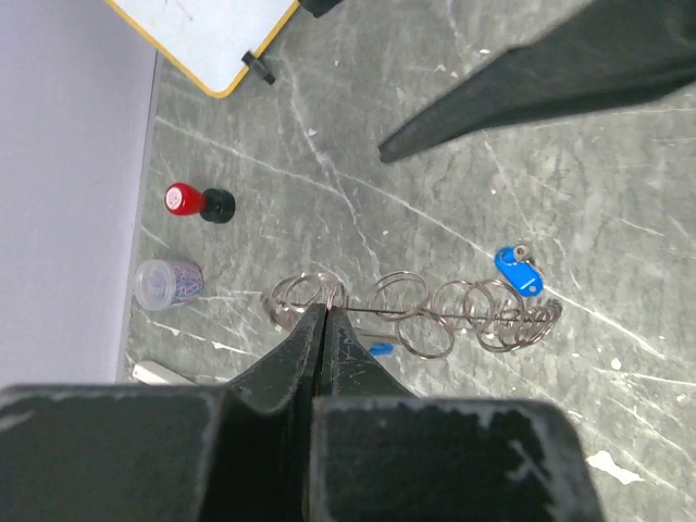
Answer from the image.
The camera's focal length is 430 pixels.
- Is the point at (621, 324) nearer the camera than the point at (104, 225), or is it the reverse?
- the point at (621, 324)
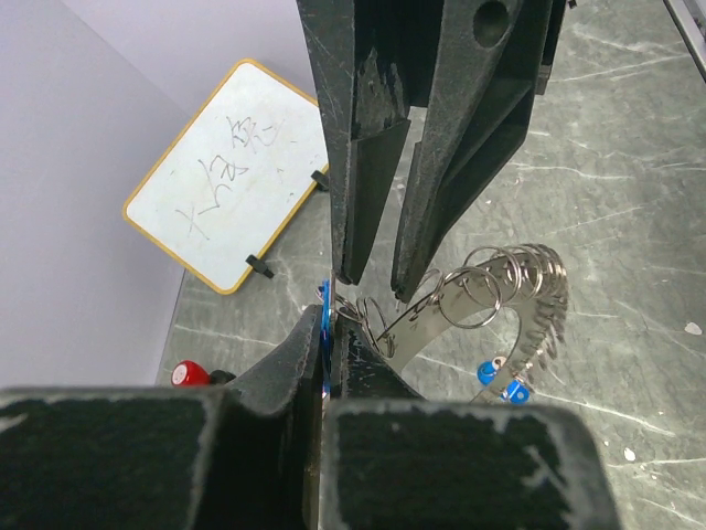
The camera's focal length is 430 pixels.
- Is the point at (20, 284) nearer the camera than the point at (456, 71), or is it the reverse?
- the point at (456, 71)
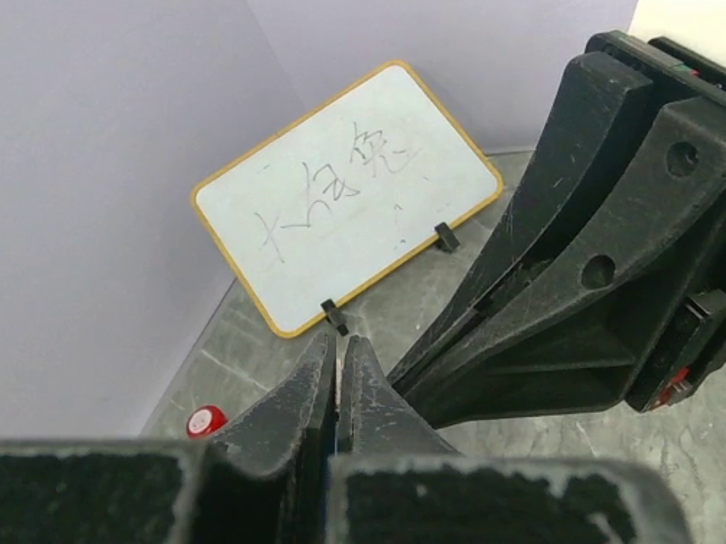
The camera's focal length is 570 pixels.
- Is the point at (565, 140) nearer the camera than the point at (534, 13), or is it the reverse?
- the point at (565, 140)
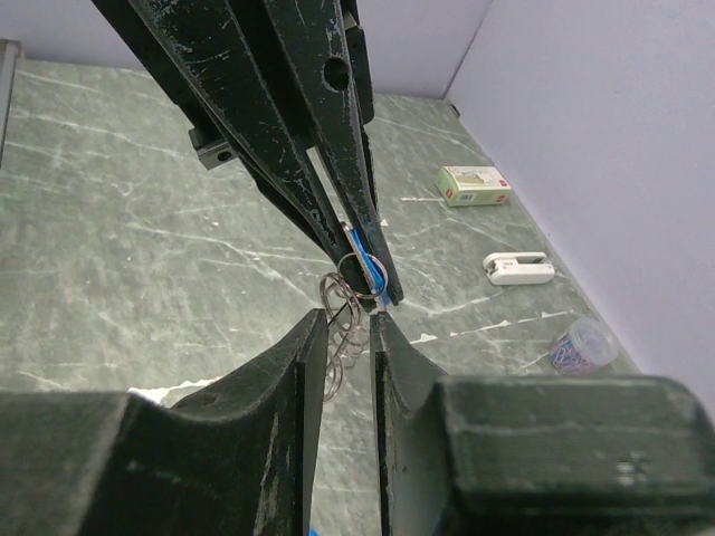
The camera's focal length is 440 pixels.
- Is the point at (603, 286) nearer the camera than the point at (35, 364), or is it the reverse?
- the point at (35, 364)
